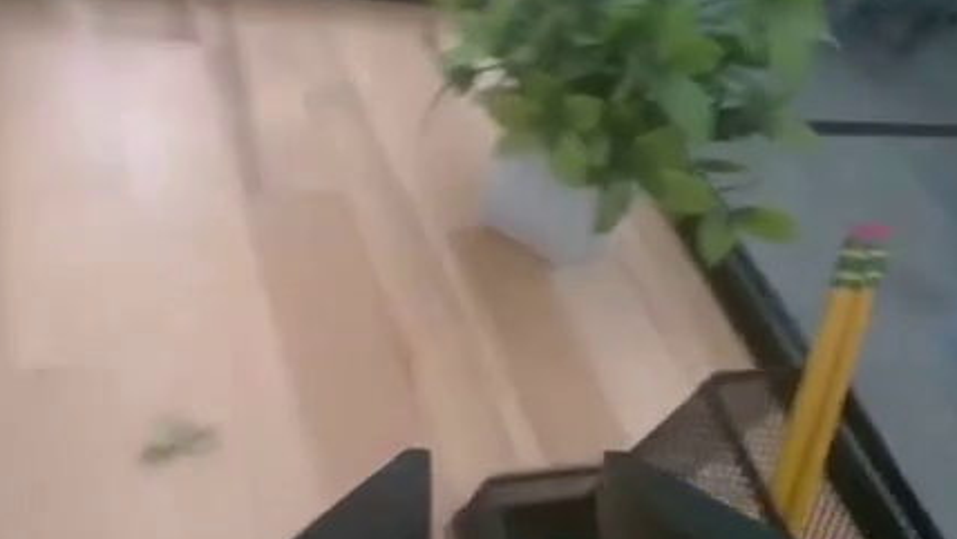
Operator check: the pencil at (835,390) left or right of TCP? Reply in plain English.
Looks like right.
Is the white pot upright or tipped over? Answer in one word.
Upright
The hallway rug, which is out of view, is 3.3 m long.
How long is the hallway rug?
The hallway rug is 3.3 m long.
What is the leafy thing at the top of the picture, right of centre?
It is a green plant in a small white pot.
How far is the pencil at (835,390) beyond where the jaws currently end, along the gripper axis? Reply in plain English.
10.7 cm in the pointing direction.
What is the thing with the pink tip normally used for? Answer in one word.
Writing
